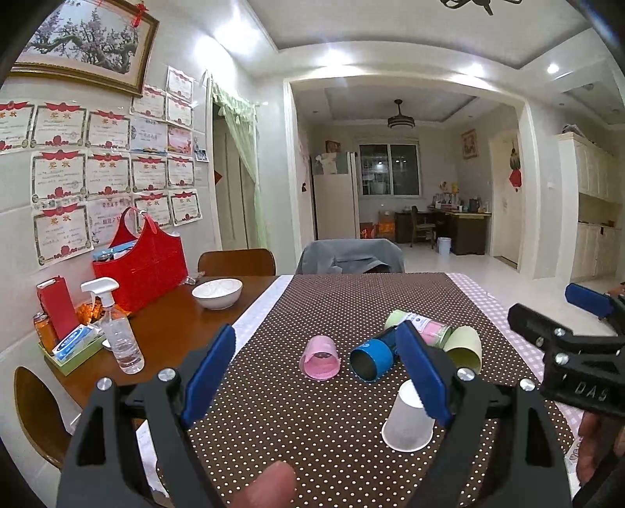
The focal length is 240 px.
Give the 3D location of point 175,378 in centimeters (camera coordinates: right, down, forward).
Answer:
(-4.7, 4.0, 6.5)

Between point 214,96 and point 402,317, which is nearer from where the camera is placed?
point 402,317

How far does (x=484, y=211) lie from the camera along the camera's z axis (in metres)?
3.311

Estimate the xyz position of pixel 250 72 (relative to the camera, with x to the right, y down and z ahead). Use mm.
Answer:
(-708, -2106, 2005)

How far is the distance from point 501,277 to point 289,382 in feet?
10.415

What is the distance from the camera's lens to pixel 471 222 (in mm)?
3361

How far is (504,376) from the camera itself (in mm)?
300

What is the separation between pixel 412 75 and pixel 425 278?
249.2 centimetres

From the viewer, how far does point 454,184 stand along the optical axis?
437.6 centimetres

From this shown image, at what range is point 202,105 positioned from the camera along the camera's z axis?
1311 millimetres

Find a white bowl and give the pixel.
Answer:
[217,293]

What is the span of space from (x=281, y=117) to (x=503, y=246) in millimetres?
3888

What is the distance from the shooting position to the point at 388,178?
188.78 inches

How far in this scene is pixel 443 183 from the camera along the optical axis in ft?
14.750

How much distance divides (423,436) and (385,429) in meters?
0.055

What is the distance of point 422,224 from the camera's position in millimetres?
4258

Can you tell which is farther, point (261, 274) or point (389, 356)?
point (261, 274)

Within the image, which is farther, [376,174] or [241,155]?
[376,174]
